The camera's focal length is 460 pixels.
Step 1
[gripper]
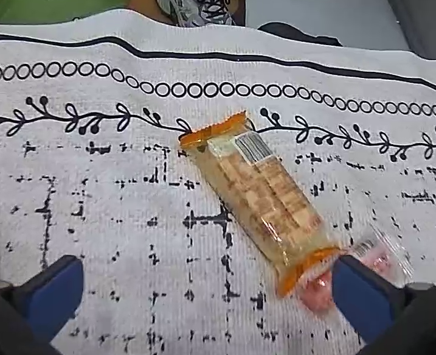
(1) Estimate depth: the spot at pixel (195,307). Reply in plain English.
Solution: The range from the camera to the spot at pixel (195,307) is 22.6 cm.
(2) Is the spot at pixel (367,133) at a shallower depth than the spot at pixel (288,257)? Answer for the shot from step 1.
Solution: No
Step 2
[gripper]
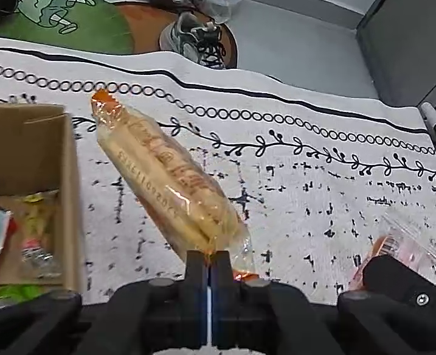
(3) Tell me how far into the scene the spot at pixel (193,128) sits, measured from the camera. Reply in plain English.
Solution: Relative to the camera, the spot at pixel (193,128) sits at a depth of 37.6 cm.
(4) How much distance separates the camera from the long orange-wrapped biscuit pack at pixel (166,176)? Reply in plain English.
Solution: Looking through the camera, the long orange-wrapped biscuit pack at pixel (166,176) is about 15.9 cm away.
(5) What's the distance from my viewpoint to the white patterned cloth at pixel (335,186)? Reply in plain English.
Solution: Looking through the camera, the white patterned cloth at pixel (335,186) is about 38.7 cm away.
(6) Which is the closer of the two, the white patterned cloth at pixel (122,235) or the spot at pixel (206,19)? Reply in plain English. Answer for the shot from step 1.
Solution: Of the white patterned cloth at pixel (122,235) and the spot at pixel (206,19), the shallower in depth is the white patterned cloth at pixel (122,235).
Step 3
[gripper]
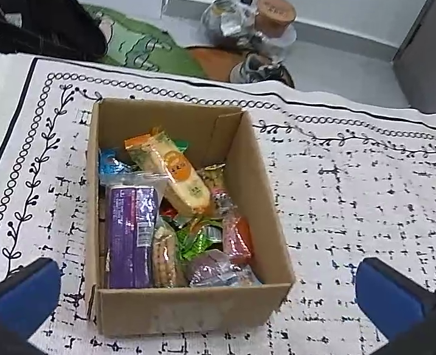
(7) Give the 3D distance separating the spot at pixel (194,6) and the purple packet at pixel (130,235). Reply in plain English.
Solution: The vector from the spot at pixel (194,6) to the purple packet at pixel (130,235) has a length of 121.0 cm.
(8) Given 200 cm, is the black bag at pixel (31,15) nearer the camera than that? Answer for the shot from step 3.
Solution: Yes
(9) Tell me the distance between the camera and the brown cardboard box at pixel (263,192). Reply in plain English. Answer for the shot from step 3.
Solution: From the lens, the brown cardboard box at pixel (263,192) is about 39.5 cm away.
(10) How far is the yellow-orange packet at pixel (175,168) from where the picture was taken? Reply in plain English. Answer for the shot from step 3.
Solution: Looking through the camera, the yellow-orange packet at pixel (175,168) is about 41.8 cm away.
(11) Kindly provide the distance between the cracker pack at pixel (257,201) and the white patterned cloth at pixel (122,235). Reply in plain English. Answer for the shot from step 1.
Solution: The cracker pack at pixel (257,201) and the white patterned cloth at pixel (122,235) are 7.3 cm apart.
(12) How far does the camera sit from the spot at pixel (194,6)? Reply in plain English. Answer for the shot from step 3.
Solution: The camera sees the spot at pixel (194,6) at a depth of 141.8 cm.
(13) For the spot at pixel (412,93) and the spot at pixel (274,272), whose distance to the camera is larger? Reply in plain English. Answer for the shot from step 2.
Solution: Between the spot at pixel (412,93) and the spot at pixel (274,272), the greater distance from the camera belongs to the spot at pixel (412,93).
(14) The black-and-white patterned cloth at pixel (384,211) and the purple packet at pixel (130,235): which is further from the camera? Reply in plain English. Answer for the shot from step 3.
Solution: Of the pair the black-and-white patterned cloth at pixel (384,211) and the purple packet at pixel (130,235), the one farther out is the black-and-white patterned cloth.
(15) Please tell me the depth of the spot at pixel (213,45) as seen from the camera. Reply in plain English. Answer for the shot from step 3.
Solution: The estimated depth of the spot at pixel (213,45) from the camera is 138.5 cm.
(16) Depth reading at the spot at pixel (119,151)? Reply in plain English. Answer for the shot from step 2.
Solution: The spot at pixel (119,151) appears at a camera distance of 16.4 cm.
